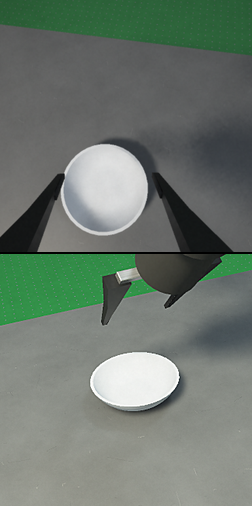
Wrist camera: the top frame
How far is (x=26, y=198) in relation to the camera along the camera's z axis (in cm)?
23.8

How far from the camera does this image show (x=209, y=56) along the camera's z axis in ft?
1.008

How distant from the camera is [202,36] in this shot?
4.333ft

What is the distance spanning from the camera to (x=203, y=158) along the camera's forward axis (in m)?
0.255

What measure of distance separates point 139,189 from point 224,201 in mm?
100

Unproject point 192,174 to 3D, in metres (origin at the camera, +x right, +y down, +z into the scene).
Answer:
(0.080, 0.059, 0.249)

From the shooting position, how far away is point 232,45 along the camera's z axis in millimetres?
1294

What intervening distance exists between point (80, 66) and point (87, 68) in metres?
0.012

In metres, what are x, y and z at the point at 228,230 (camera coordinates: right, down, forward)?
(0.113, 0.116, 0.228)

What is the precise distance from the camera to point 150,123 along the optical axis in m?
0.271

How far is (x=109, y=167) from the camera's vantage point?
24.7 centimetres

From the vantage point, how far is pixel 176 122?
0.272m

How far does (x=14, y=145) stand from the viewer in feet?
0.855

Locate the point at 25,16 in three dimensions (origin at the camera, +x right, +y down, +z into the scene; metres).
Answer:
(-0.723, -0.782, 1.394)
